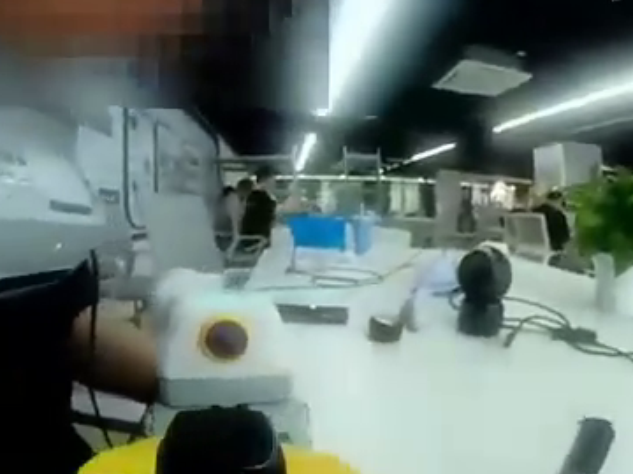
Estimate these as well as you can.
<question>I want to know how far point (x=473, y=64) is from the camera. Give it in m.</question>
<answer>3.21 m</answer>
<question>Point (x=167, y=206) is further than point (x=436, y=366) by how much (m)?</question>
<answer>0.85 m</answer>
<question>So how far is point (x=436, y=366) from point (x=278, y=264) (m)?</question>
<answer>0.84 m</answer>
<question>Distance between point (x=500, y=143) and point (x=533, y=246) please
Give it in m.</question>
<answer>2.24 m</answer>
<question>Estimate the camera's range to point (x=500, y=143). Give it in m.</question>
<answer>4.68 m</answer>
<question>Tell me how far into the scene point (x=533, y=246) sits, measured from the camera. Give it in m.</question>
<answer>3.01 m</answer>
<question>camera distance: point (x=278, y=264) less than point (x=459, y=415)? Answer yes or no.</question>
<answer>no</answer>
